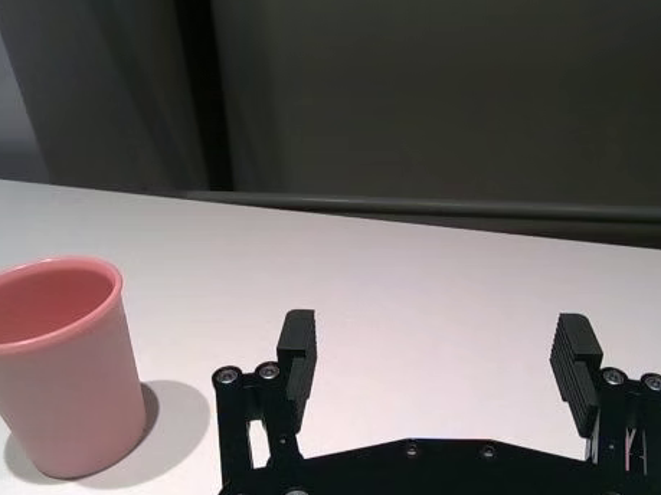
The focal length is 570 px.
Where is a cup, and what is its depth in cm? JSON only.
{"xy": [51, 341], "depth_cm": 21.3}
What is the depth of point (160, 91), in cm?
84.0
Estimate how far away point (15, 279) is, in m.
0.25
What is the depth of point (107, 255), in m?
0.43
